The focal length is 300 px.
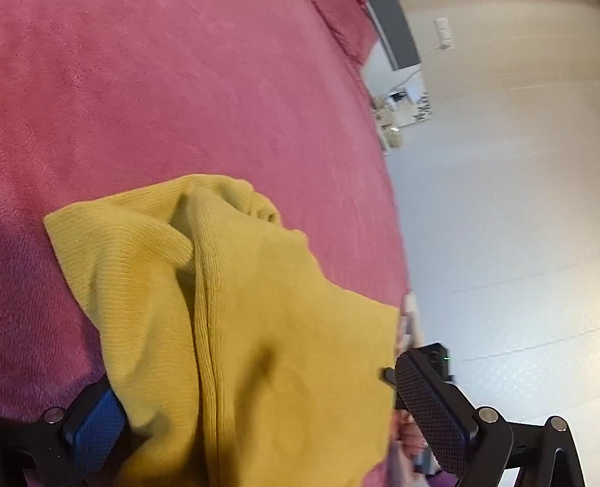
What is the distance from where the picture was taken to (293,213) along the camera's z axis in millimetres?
325

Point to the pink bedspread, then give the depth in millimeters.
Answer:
[126, 82], 153 millimeters

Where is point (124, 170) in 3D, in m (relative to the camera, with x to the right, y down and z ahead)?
(-0.099, -0.043, 0.145)

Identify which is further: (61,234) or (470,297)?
(470,297)

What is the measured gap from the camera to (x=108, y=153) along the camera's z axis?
0.137 meters

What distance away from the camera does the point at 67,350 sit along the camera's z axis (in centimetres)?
9.4

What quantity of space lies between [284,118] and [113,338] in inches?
14.05

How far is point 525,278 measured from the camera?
1.289 m

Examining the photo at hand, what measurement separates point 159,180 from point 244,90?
18.9 centimetres

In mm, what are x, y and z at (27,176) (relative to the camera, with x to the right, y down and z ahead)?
(-123, -34, 90)

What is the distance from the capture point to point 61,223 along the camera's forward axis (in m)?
0.094

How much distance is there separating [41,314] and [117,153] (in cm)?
10.0

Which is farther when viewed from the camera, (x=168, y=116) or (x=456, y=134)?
(x=456, y=134)

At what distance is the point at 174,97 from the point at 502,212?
1.844 metres

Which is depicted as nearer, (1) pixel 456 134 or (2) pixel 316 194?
(2) pixel 316 194

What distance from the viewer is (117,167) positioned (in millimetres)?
141

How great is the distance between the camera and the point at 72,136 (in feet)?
0.378

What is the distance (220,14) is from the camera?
11.77 inches
